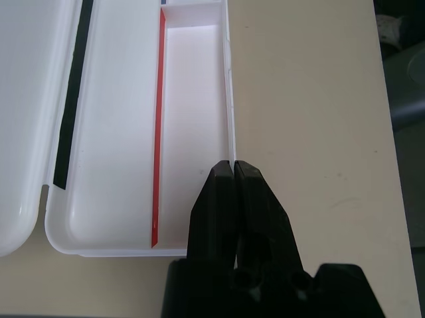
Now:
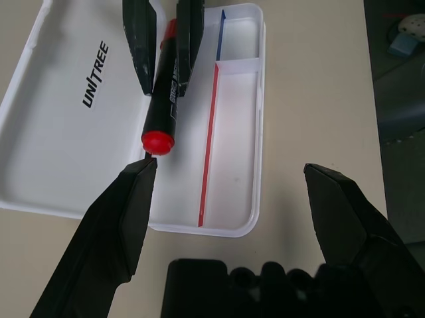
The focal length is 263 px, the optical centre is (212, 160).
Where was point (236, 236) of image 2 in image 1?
hidden
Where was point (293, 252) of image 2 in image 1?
hidden
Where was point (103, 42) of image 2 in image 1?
out of view
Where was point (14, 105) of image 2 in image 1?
out of view
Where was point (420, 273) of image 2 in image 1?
on the gripper
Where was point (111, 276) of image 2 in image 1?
on the gripper
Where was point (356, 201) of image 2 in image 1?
on the gripper
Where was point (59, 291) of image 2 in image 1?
on the gripper
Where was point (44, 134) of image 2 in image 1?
out of view
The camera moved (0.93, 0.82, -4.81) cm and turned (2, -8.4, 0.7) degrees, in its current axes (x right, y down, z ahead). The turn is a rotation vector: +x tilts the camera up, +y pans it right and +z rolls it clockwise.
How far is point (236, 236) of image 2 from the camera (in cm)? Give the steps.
In image 1: hidden, so can't triangulate
Estimated depth ≈ 17.1 cm
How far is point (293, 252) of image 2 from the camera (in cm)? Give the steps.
In image 1: hidden, so can't triangulate
Estimated depth ≈ 16.2 cm
